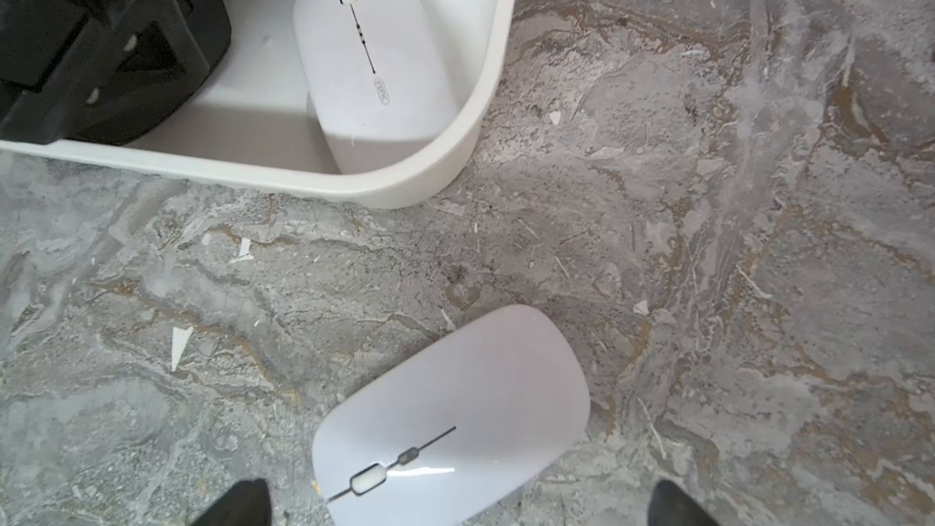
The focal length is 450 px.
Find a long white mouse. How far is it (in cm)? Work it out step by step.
Location: (383, 99)
Opposite edges: (307, 85), (434, 41)
Span in the image = √((434 - 307)² + (85 - 41)²) = 134 px
True span ≈ 5.6 cm
Depth = focal length · true span / span in the image = 450 · 5.6 / 134 = 18.8 cm
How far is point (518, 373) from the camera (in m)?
0.172
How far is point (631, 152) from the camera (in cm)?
20.1
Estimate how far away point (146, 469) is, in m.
0.201
